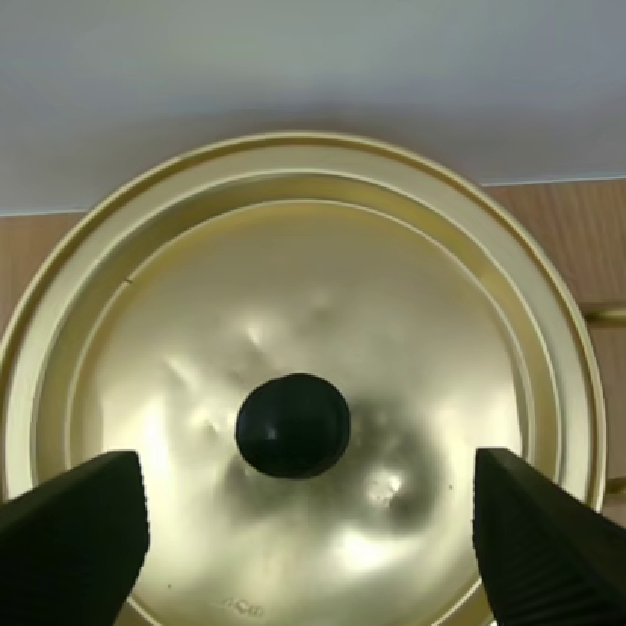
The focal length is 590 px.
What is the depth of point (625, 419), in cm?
23.2
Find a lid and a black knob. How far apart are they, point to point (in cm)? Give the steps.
Lid: pixel (333, 325), depth ~ 16.7 cm
Black knob: pixel (294, 425), depth ~ 14.3 cm
Offset across the image ~ 2.5 cm
Depth offset = 16.7 - 14.3 = 2.4 cm
Total distance = sqrt(offset across the image**2 + depth offset**2) = sqrt(2.5**2 + 2.4**2) = 3.5 cm
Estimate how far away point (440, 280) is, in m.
0.167
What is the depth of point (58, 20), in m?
0.125
